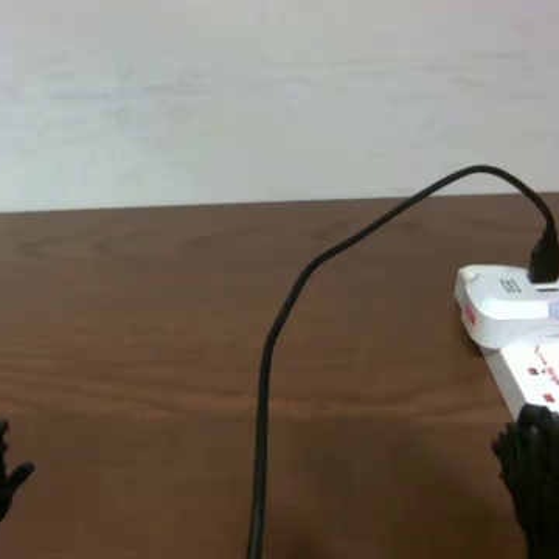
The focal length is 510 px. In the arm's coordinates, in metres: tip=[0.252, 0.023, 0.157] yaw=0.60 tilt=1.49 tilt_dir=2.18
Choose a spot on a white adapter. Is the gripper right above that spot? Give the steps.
White adapter: pixel (553, 371)
Where the gripper would land: below the image
Error right in the image: about 0.169 m
Error up in the image: about 0.167 m
Image right, in the arm's axes = (cos(yaw), sin(yaw)) = (cos(0.60), sin(0.60)) = (0.825, 0.565)
Image up, in the arm's axes = (-sin(yaw), cos(yaw)) = (-0.565, 0.825)
Move = error right * image right + error up * image up = 0.169 * (0.825, 0.565) + 0.167 * (-0.565, 0.825) = (0.045, 0.233) m
New position = tip + move = (0.252, 0.023) + (0.045, 0.233) = (0.297, 0.256) m
Distance to move = sqrt(0.045^2 + 0.233^2) = 0.237 m
Lined up (within 0.02 m)? 0.237 >= 0.02, so no
